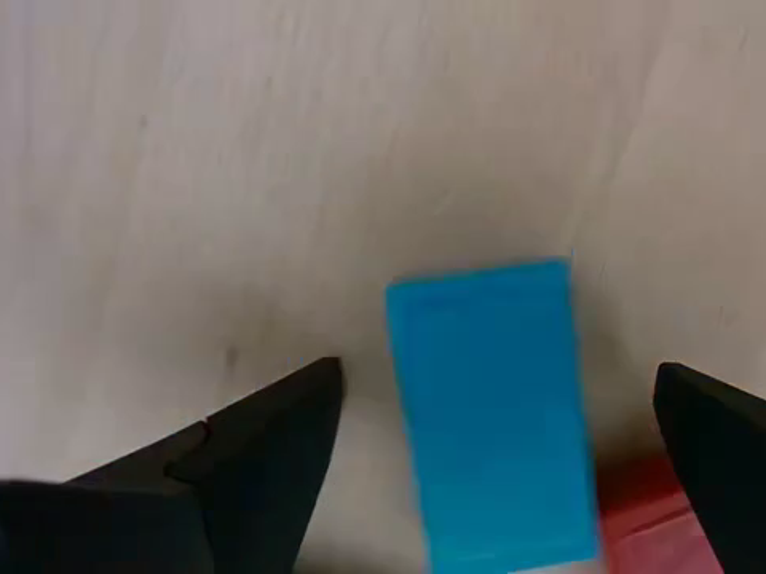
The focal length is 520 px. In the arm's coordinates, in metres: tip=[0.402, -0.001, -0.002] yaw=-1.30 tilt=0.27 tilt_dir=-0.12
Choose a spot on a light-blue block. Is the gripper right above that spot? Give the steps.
Light-blue block: pixel (490, 416)
Where the gripper would land: (495, 382)
Error right in the picture: about -0.003 m
Error up in the picture: about -0.004 m
Picture right, in the arm's axes = (cos(yaw), sin(yaw)) = (cos(-1.30), sin(-1.30)) = (0.267, -0.964)
Picture up, in the arm's axes = (-sin(yaw), cos(yaw)) = (0.964, 0.267)
Move = error right * picture right + error up * picture up = -0.003 * (0.267, -0.964) + (-0.004) * (0.964, 0.267) = (-0.005, 0.002) m
Target = tip + move = (0.402, -0.001) + (-0.005, 0.002) = (0.397, 0.001) m
Distance to move = sqrt((-0.005)^2 + 0.002^2) = 0.005 m
Lined up (within 0.02 m)? 0.005 < 0.02, so yes
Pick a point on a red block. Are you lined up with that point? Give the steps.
Red block: pixel (653, 509)
Where the gripper would land: (495, 382)
Error right in the picture: about 0.032 m
Error up in the picture: about -0.027 m
Picture right, in the arm's axes = (cos(yaw), sin(yaw)) = (cos(-1.30), sin(-1.30)) = (0.267, -0.964)
Picture up, in the arm's axes = (-sin(yaw), cos(yaw)) = (0.964, 0.267)
Move = error right * picture right + error up * picture up = 0.032 * (0.267, -0.964) + (-0.027) * (0.964, 0.267) = (-0.017, -0.038) m
Target = tip + move = (0.402, -0.001) + (-0.017, -0.038) = (0.385, -0.039) m
Distance to move = sqrt((-0.017)^2 + (-0.038)^2) = 0.042 m
Lined up (within 0.02 m)? 0.042 >= 0.02, so no
